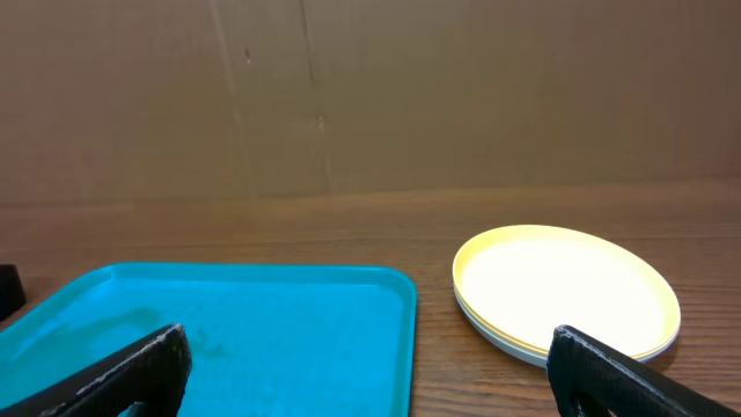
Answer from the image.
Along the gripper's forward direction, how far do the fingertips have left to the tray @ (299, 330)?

8.0 in

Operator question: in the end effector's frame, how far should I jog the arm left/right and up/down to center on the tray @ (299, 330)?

left by 2.6 in, down by 7.2 in

